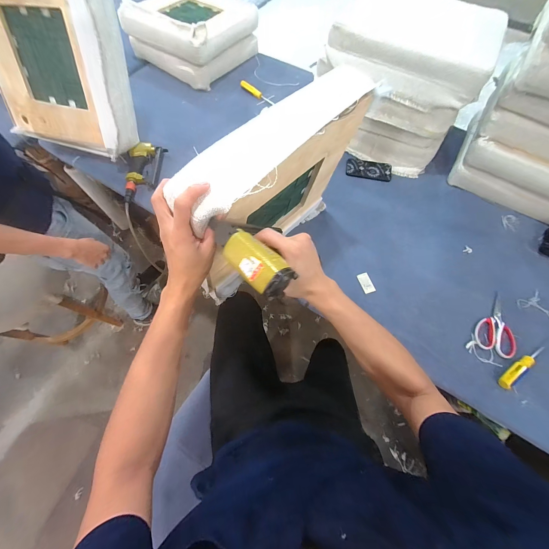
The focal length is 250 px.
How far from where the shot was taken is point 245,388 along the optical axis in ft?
1.968

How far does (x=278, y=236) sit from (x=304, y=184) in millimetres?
349

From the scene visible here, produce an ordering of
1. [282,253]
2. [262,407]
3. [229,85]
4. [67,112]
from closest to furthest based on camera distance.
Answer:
[282,253] → [262,407] → [67,112] → [229,85]

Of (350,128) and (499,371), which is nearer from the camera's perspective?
(350,128)

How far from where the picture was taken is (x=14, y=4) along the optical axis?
0.722m

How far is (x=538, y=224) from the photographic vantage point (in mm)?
803

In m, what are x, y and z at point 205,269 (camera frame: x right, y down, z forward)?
(-0.102, -0.007, 0.373)

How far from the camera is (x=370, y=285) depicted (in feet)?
2.447

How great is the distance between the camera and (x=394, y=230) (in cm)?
80.7

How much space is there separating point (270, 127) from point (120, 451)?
49.3 centimetres

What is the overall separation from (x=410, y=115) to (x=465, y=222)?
15.13 inches

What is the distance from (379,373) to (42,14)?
50.27 inches

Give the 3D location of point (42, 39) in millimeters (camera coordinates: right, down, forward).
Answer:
(-702, -710, 759)

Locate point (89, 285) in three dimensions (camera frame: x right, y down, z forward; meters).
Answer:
(-1.128, 0.070, 1.527)

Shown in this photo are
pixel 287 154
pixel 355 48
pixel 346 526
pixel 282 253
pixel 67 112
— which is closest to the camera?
pixel 346 526

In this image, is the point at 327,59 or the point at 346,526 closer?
the point at 346,526

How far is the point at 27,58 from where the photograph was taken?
0.797 meters

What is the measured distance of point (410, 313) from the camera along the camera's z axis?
710mm

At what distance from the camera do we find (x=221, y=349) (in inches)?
25.15

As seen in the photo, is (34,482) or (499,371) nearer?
(499,371)

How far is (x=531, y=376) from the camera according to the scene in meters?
0.629

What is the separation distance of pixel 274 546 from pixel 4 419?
1.806m

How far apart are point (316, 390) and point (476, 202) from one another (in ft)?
2.717
